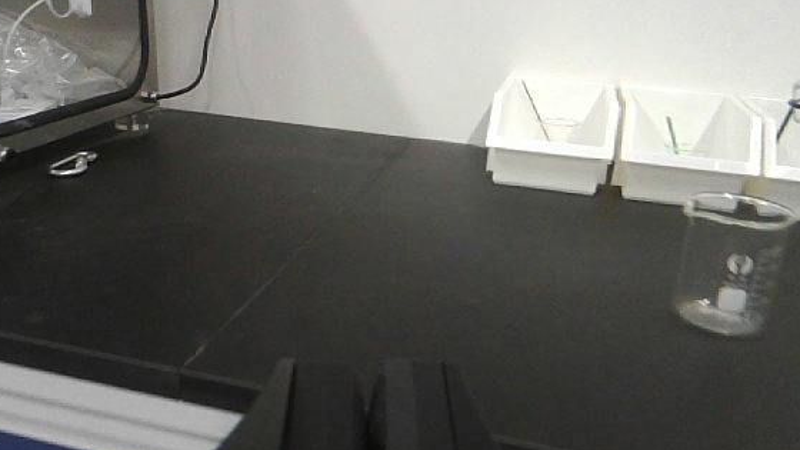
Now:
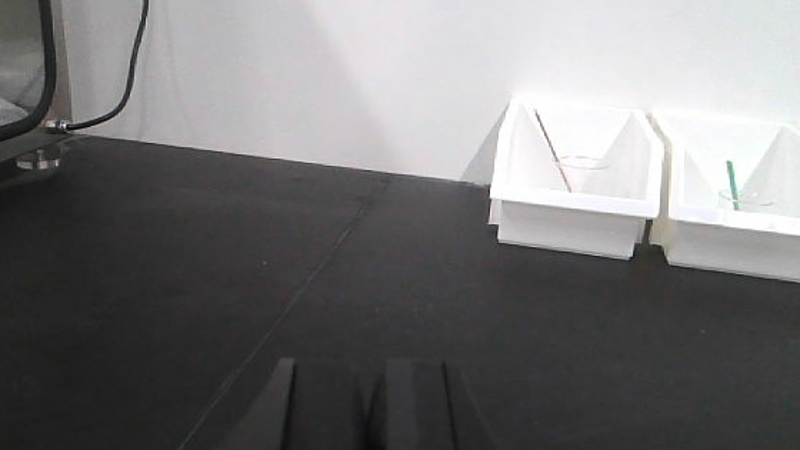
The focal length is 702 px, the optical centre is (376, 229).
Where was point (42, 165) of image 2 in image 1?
[134, 127]
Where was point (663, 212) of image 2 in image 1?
[617, 154]
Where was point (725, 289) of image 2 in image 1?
[661, 212]
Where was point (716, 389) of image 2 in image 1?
[635, 264]
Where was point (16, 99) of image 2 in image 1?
[116, 75]
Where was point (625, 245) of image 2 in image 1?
[590, 184]
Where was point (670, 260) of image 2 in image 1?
[624, 195]
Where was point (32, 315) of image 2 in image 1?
[156, 215]
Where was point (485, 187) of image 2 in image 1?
[486, 148]
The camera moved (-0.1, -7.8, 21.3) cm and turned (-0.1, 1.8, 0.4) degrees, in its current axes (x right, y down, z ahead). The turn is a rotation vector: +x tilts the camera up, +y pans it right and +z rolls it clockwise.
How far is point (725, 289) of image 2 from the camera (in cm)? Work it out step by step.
Same point in image 1: (661, 212)
Lens distortion: small
Corrected for the turn = (661, 212) rotated by (0.1, -1.8, -0.4) degrees = (636, 209)
Shift in x = 636 - 725 = -89 px
Pixels from centre = 636 - 376 = 260 px
Depth = (focal length × move right - pixels from centre × move ahead) / shift = (702 × (-0.1) - 260 × 21.3) / (-89) = (-70.2 - 5538) / (-89) = -5608.2 / (-89) = 63.0 cm
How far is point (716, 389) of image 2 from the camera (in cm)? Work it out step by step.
Same point in image 1: (635, 264)
Lens distortion: small
Corrected for the turn = (635, 264) rotated by (0.1, -1.8, -0.4) degrees = (610, 261)
Shift in y = 261 - 389 = -128 px
Pixels from centre = 261 - 229 = 32 px
Depth = (focal length × move down - pixels from centre × move ahead) / shift = (702 × (-7.8) - 32 × 21.3) / (-128) = (-5475.6 - 681.6) / (-128) = -6157.2 / (-128) = 48.1 cm
